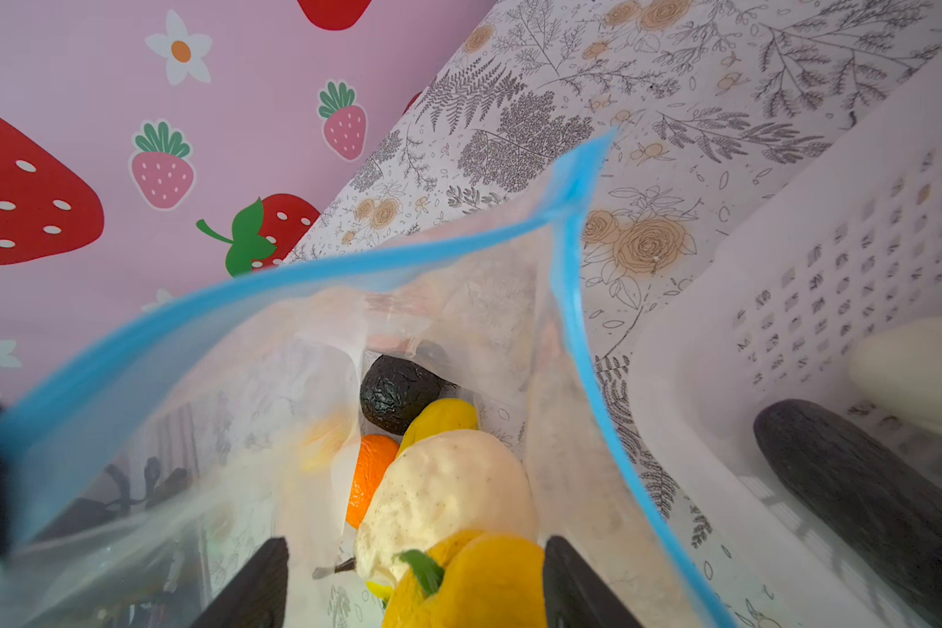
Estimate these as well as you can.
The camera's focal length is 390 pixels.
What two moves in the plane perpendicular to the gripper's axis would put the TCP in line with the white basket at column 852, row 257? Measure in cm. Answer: 16.6 centimetres to the right and 4.7 centimetres up
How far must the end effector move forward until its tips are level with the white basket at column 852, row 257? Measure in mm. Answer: 80 millimetres
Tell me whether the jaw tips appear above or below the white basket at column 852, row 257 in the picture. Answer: below
